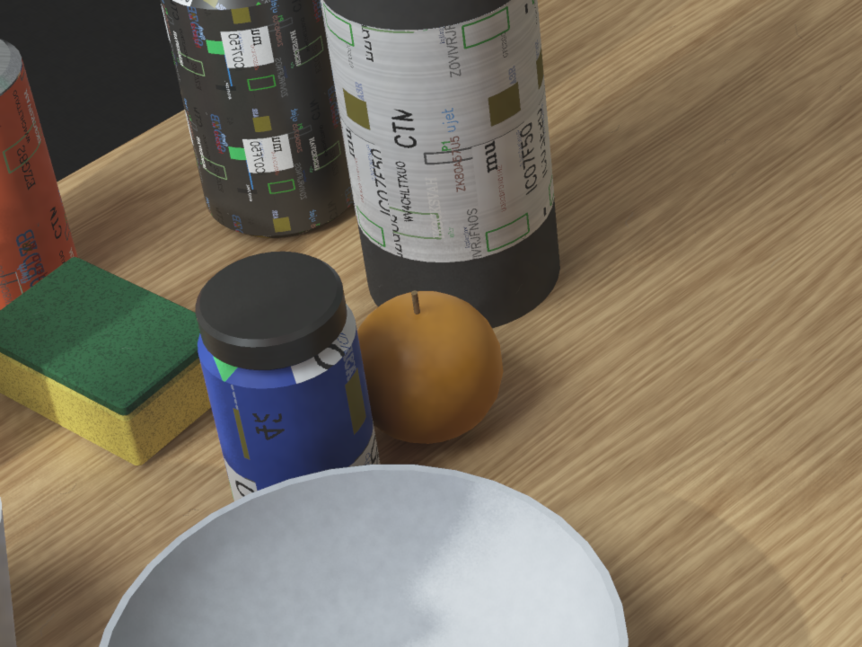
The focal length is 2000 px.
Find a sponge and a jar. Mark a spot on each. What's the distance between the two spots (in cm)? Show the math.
Sponge: at (103, 359), depth ≈ 83.2 cm
Jar: at (283, 370), depth ≈ 73.4 cm
Difference across the image ≈ 8.2 cm
Depth difference = 83.2 − 73.4 = 9.8 cm
Total distance = √(difference across the image² + depth difference²) = √(8.2² + 9.8²) = 12.8 cm
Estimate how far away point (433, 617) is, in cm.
74.0
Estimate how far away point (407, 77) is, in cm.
79.2
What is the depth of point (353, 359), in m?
0.75
